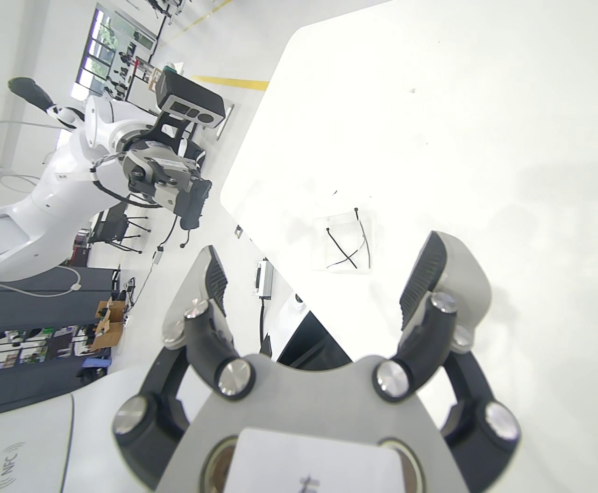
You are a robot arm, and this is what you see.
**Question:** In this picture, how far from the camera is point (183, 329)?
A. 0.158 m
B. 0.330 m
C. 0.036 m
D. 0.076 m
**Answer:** D.

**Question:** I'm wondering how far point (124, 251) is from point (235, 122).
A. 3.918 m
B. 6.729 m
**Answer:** A.

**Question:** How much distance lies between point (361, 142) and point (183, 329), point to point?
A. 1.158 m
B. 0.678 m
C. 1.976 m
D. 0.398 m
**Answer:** D.

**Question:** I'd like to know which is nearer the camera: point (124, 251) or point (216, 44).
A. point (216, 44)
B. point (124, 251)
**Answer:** A.

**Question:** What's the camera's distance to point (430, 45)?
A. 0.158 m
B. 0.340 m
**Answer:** B.

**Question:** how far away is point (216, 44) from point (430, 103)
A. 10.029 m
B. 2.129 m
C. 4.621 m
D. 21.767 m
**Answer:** C.

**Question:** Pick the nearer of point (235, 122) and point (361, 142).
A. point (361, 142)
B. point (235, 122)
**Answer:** A.

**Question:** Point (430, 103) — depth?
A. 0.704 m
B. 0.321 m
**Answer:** B.

